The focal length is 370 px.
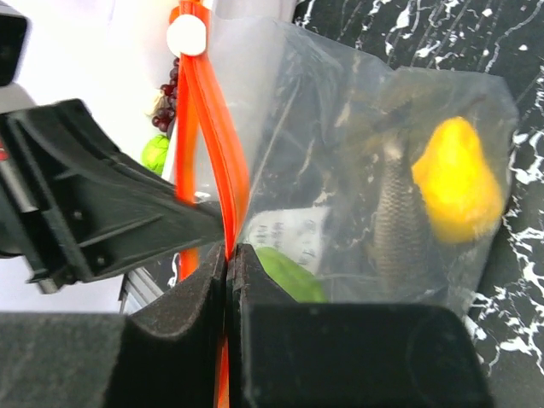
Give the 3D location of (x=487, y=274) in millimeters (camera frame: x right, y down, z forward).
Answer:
(171, 56, 302)

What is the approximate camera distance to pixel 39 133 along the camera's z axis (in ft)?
0.590

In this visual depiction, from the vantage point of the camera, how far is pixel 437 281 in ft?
1.063

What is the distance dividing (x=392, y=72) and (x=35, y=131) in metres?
0.332

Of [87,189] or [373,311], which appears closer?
[373,311]

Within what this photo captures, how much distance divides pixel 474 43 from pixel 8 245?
0.389 m

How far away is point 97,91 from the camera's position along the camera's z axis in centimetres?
60.8

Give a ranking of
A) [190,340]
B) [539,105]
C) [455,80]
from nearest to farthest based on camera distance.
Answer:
[190,340] < [539,105] < [455,80]

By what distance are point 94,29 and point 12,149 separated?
0.541 m

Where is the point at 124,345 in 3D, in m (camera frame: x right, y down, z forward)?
(-0.016, 0.015, 0.038)

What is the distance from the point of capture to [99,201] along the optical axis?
0.657 ft

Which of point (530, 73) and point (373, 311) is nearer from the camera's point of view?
point (373, 311)

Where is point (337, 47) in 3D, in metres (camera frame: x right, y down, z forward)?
(0.076, -0.183, 0.437)

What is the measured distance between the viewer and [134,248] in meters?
0.211

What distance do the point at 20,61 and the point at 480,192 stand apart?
32.4 centimetres

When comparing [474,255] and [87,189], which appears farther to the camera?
[474,255]

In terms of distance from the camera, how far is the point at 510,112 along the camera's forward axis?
306 millimetres

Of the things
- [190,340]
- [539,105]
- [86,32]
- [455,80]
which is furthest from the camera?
[86,32]

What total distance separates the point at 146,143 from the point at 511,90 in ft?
1.846

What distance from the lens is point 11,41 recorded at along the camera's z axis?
0.623 feet

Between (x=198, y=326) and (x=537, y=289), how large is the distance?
29.5 centimetres

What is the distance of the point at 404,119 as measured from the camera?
36.6 cm

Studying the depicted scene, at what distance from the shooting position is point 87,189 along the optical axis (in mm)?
198
